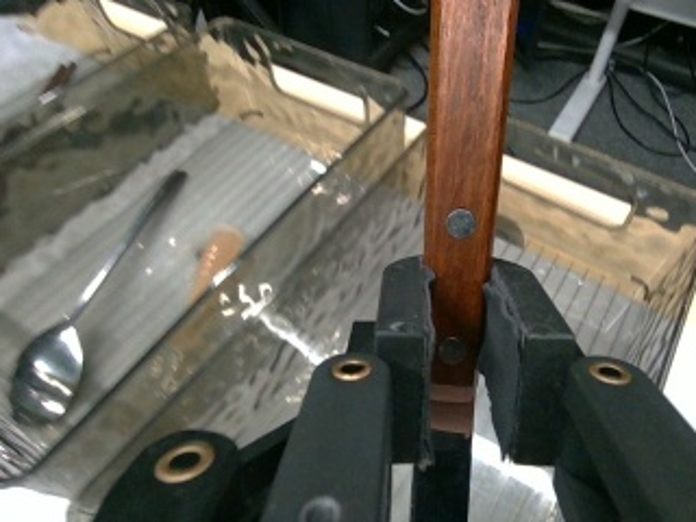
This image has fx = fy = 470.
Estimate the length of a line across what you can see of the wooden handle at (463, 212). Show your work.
Physical size ≈ 1.2 cm
Edges: (427, 211), (495, 213)
Size in pixels = √((495 - 427)² + (213 - 211)²) = 68 px
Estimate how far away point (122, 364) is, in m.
0.258
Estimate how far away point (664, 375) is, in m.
0.181
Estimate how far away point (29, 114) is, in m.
0.266
